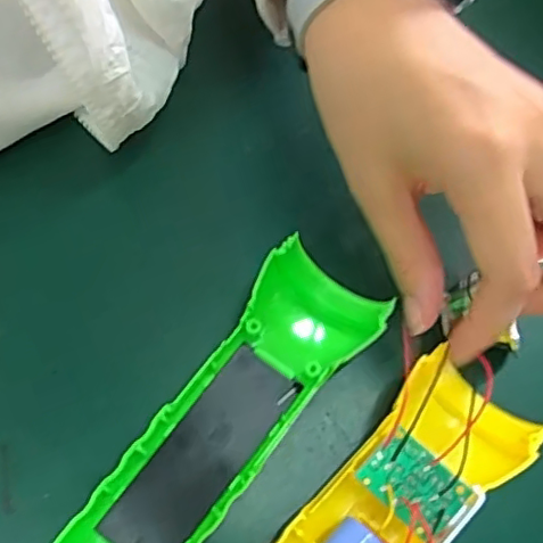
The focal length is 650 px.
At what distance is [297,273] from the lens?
0.276m

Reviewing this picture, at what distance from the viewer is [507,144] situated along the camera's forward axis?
0.206m

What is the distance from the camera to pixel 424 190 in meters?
0.235

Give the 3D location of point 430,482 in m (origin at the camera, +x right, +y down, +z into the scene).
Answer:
(0.056, 0.076, 0.233)

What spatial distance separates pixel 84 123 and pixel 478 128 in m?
0.178

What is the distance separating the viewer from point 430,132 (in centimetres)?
21.6

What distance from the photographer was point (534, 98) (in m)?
0.221

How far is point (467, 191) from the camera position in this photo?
21.3 cm

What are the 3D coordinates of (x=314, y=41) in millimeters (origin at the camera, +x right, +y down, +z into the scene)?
(14, -83, 249)

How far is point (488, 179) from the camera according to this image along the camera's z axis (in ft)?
0.678

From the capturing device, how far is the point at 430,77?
0.718 ft

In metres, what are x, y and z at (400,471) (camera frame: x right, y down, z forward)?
(0.045, 0.072, 0.234)

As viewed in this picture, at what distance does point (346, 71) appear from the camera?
0.239 meters
